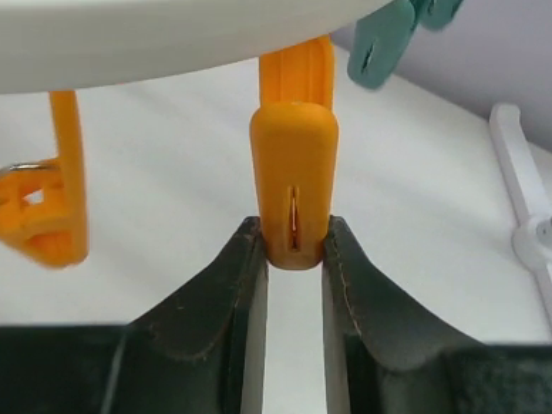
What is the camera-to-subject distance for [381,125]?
0.617 m

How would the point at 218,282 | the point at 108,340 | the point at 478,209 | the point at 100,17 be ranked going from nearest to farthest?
the point at 108,340
the point at 100,17
the point at 218,282
the point at 478,209

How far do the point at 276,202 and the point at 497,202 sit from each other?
0.524 meters

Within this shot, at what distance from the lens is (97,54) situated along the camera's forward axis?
0.267 ft

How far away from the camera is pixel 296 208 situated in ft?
0.371

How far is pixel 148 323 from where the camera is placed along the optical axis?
8.3 cm

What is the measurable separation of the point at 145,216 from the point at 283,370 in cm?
17.9

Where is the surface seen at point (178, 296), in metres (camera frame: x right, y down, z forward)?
(-0.016, 0.015, 0.095)

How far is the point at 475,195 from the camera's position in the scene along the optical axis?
1.908 feet

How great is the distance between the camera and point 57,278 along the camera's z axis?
45.4cm

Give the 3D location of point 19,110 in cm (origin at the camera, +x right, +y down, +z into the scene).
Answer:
(-25.3, -9.5, 54.4)

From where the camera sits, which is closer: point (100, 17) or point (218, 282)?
point (100, 17)

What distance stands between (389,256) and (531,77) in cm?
29.0

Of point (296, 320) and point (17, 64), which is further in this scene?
point (296, 320)

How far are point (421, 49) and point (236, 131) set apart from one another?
263mm

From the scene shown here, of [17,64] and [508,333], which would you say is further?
[508,333]

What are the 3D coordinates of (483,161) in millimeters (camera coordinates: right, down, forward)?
(232, -51, 613)

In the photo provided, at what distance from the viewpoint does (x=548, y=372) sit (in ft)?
0.107

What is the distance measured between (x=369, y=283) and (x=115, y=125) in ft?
1.629

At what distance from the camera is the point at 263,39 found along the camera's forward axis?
9.1 cm

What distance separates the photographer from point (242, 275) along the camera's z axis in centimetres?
10.4

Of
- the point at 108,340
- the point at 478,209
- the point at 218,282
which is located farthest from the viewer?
the point at 478,209

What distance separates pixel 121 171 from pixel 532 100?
0.472 meters
